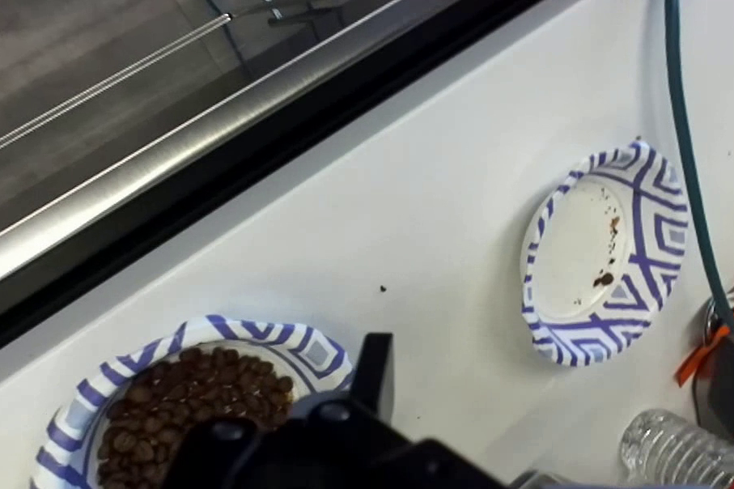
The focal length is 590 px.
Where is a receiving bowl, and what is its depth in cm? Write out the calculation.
Pixel: (574, 251)
Edges: (532, 345), (672, 164)
Apparent span = √((672 − 532)² + (345 − 164)²) = 229 px
Real span ≈ 14.5 cm
Distance from the camera = focal length × real span / apparent span = 590 × 14.5 / 229 = 37.4 cm
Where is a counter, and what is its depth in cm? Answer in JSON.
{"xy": [443, 210], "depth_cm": 34.2}
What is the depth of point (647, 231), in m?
0.414
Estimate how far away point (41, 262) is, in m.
0.285
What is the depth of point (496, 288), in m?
0.382
